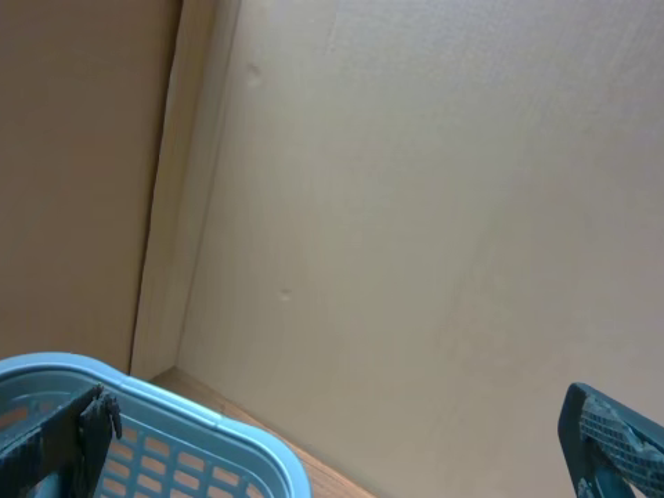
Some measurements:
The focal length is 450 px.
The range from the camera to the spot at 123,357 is 740 mm.
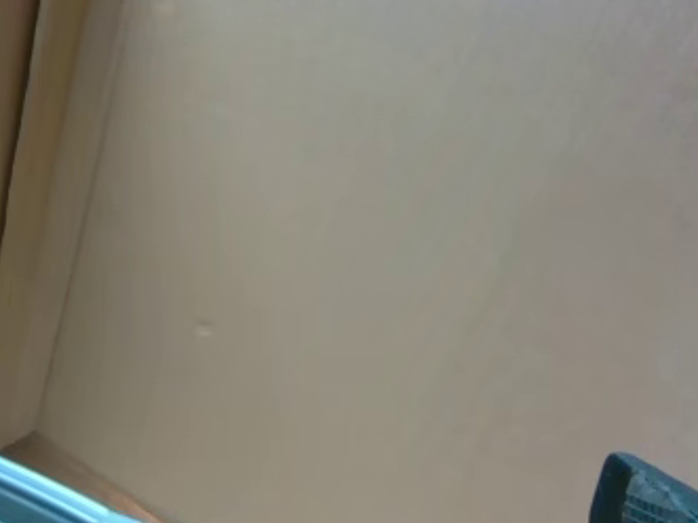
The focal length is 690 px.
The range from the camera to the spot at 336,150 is 626 mm.
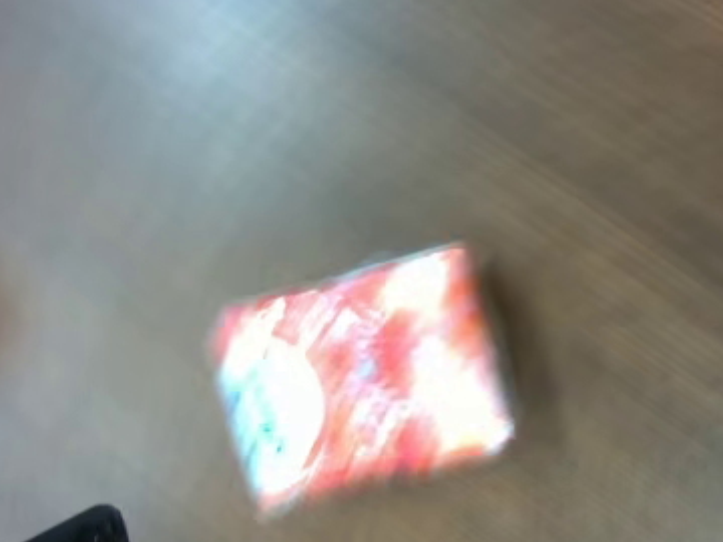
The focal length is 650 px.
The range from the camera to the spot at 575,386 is 184 mm.
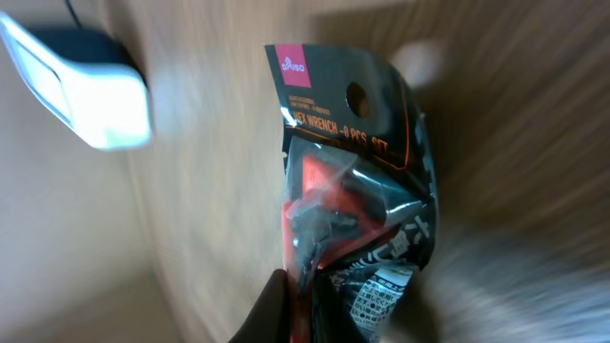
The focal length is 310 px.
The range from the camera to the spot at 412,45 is 79 mm.
